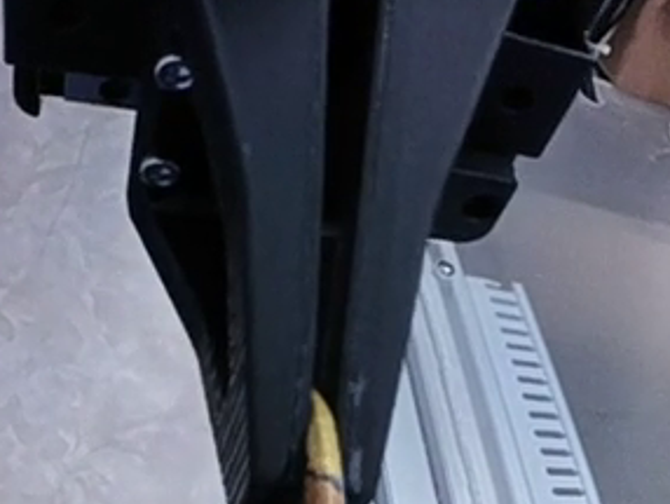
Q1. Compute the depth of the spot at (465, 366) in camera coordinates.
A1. 39.0 centimetres

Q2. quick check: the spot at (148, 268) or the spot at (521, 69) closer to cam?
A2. the spot at (521, 69)

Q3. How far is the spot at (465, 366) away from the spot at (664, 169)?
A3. 35.7 centimetres

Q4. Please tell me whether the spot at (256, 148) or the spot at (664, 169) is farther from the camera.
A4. the spot at (664, 169)

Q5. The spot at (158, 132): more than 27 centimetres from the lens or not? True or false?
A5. false

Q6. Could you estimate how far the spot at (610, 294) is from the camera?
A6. 48.4 centimetres

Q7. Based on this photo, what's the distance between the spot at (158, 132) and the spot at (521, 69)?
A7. 6.3 centimetres

